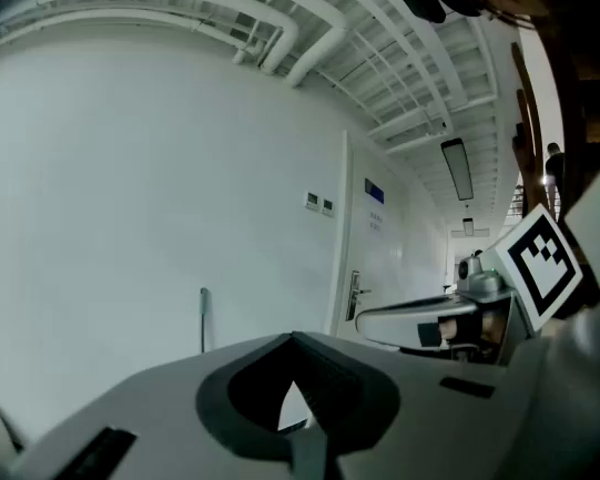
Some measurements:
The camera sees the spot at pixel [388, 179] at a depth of 146.5 cm.
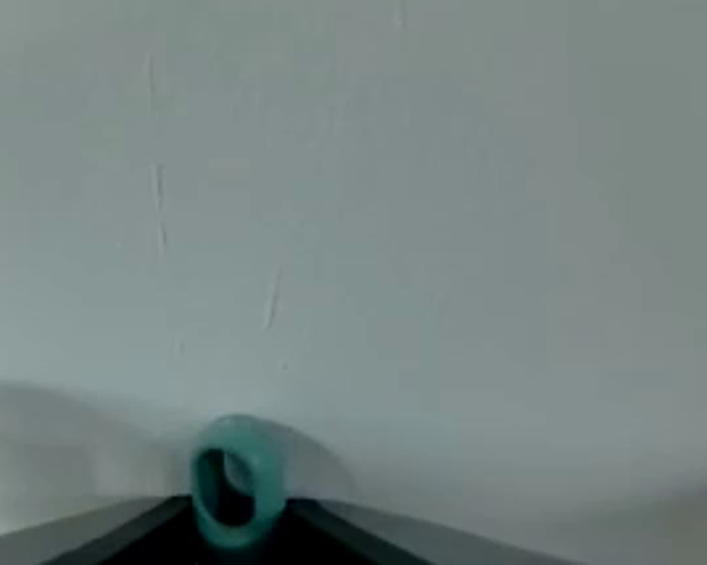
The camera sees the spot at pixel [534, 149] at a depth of 7.7 cm.
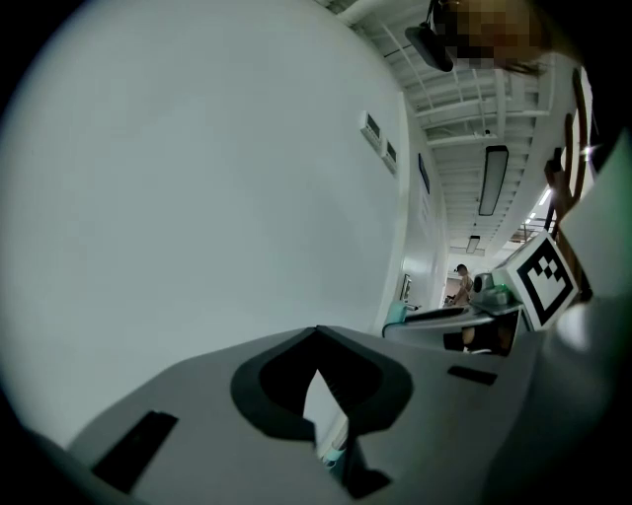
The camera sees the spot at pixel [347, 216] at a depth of 27.8 cm.
